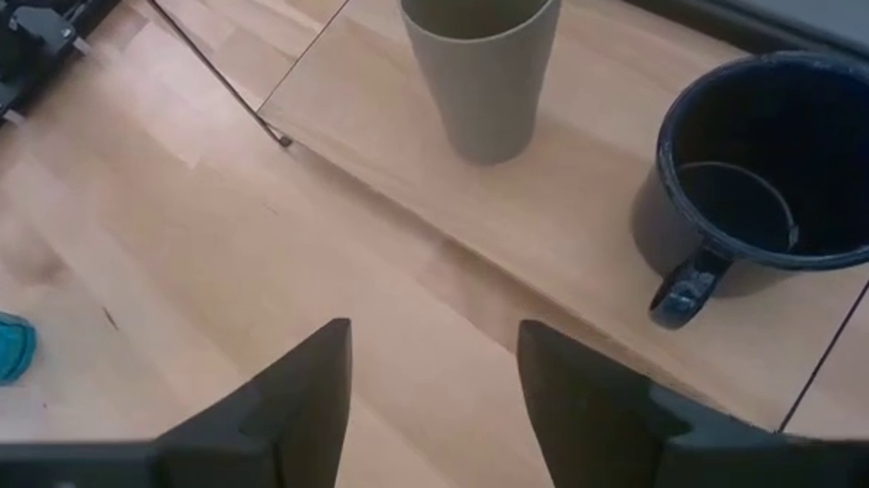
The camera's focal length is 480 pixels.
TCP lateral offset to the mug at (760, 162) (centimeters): right 19.9
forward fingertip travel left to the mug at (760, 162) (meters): 0.184
